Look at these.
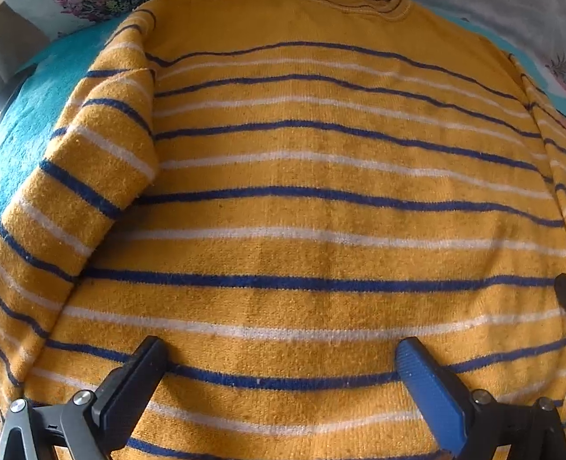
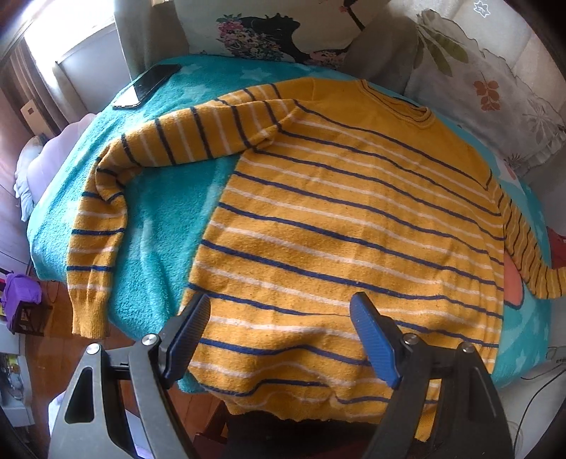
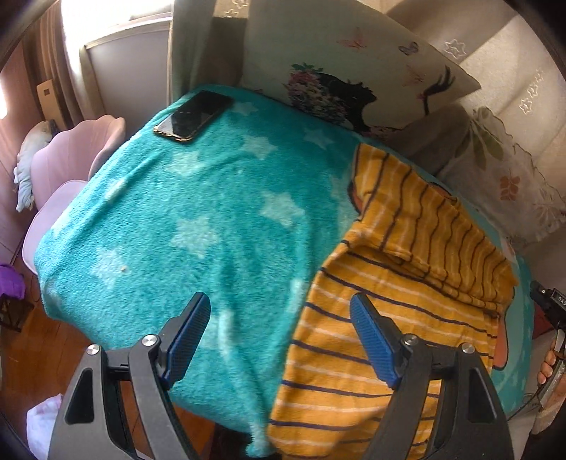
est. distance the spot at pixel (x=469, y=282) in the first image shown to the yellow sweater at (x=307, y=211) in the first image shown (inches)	3
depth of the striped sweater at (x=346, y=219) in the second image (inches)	8
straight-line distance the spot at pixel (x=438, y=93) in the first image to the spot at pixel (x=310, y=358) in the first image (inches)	7
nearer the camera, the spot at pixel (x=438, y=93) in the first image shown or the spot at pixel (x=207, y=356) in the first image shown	spot at pixel (x=207, y=356) in the first image shown
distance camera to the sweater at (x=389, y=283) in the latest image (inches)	9
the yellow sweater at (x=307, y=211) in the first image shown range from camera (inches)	5
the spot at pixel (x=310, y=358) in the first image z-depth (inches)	4
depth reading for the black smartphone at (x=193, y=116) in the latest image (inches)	12
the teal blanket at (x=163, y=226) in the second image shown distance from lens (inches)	8
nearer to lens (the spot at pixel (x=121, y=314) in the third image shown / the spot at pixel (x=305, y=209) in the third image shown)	spot at pixel (x=121, y=314) in the third image shown
